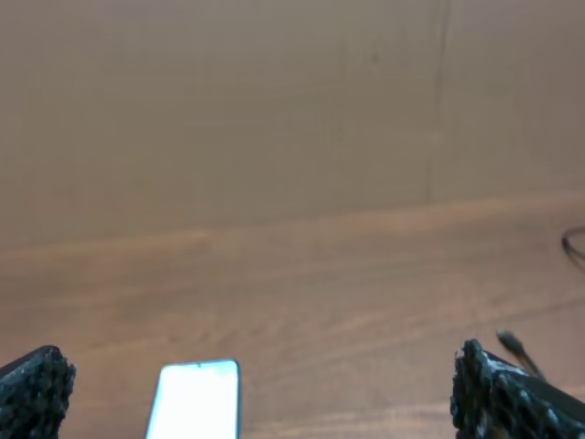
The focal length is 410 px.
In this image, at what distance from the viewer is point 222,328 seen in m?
0.439

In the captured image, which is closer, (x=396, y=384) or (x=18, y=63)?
(x=396, y=384)

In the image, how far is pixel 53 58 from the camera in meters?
0.529

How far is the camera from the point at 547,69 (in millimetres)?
627

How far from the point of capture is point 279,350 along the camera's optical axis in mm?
410

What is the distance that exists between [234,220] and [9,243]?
367 millimetres

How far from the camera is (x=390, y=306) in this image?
1.520ft

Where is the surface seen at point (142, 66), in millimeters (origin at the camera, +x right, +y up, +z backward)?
(-206, 211, -549)

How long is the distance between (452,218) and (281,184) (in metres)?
0.267

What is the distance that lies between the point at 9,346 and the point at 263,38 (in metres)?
0.490

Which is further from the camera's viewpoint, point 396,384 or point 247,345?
point 247,345

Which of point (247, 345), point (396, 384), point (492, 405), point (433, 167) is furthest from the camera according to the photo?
point (433, 167)

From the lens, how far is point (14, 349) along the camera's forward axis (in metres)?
0.423

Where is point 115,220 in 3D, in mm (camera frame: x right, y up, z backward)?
(-284, -2, -636)

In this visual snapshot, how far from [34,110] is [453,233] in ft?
2.037

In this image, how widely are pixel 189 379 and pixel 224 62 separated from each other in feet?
1.353

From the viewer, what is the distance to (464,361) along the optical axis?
0.308ft

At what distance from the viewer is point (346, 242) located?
593 millimetres

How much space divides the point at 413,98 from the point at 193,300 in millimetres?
428

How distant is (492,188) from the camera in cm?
69.7

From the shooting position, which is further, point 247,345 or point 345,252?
point 345,252

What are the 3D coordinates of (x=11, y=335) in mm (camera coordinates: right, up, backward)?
(-320, -132, -442)

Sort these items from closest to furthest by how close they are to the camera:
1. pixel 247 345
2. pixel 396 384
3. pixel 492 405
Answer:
pixel 492 405 → pixel 396 384 → pixel 247 345
